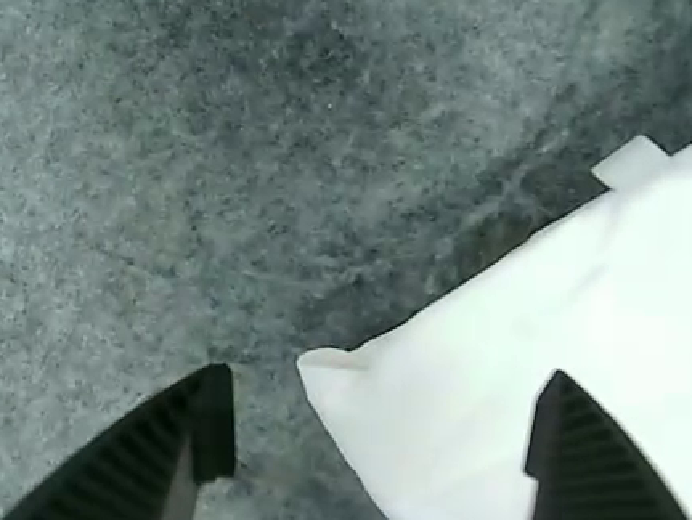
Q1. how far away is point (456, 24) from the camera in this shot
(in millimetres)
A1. 201

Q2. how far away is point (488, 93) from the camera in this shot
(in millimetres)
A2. 202

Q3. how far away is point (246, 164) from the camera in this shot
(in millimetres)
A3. 205

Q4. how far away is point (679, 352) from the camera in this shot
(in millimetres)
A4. 168

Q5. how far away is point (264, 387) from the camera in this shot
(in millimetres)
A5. 212

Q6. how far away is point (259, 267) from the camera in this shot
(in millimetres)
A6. 208

